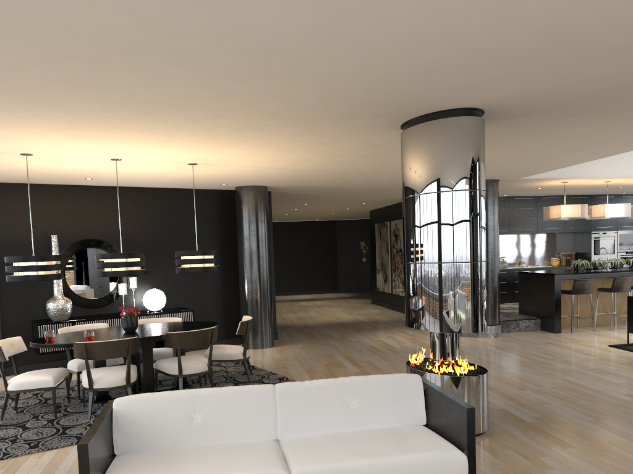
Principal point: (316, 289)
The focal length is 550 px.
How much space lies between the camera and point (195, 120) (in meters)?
4.52

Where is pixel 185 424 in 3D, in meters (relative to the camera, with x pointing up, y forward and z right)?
(-0.81, 3.25, -0.78)

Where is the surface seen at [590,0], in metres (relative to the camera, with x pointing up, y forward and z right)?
(1.34, 2.52, 1.27)

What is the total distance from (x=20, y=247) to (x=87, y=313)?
1323 mm

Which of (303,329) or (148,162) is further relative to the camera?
(303,329)

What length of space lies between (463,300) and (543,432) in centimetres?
135

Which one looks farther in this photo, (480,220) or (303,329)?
(303,329)

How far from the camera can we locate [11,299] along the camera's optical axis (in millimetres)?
7766

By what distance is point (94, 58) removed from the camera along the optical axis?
3028mm

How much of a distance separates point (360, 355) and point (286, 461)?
543cm

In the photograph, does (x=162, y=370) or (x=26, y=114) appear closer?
(x=26, y=114)

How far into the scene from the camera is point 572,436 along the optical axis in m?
4.55

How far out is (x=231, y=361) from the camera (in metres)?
6.69

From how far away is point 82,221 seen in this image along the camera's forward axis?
8.23 meters

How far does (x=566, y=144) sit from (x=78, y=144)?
206 inches

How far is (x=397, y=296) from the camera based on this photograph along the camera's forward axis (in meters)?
13.9

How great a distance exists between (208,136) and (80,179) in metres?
3.42

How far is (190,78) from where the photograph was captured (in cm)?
344

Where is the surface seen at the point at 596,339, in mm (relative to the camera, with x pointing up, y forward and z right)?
(-827, 9018, 4633)

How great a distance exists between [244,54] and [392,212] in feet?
36.6

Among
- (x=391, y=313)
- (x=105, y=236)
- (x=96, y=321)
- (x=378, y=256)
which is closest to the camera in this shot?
(x=96, y=321)

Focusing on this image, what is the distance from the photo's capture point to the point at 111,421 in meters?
3.18

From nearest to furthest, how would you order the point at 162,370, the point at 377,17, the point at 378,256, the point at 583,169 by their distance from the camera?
the point at 377,17, the point at 162,370, the point at 583,169, the point at 378,256
